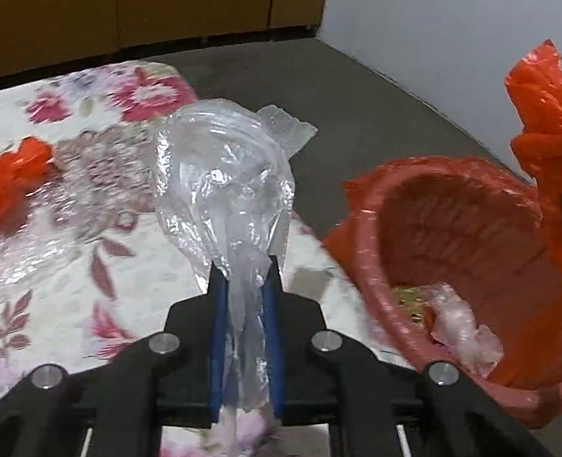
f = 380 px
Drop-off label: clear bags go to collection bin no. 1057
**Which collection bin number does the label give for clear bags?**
Bin no. 1057

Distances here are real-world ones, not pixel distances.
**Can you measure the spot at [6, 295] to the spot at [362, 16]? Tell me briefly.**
Estimated: 198.3 cm.

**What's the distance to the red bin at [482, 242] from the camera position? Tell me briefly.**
Roughly 42.8 cm.

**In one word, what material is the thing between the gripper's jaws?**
Plastic

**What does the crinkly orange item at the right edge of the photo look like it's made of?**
It looks like it's made of thin plastic, like a bag.

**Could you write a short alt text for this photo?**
A robot gripper holds up a clear plastic bag over a floral cloth, beside a round red bin.

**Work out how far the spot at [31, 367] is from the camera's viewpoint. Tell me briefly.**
Close to 18.3 cm.

